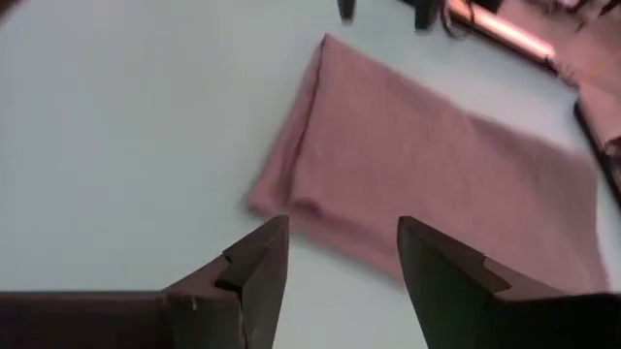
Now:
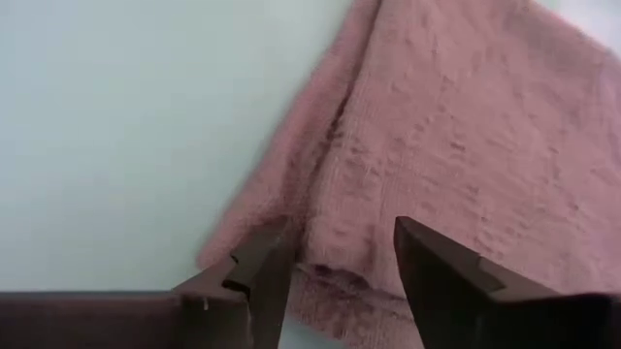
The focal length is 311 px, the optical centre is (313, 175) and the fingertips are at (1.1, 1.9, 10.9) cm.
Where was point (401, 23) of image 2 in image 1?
[329, 92]
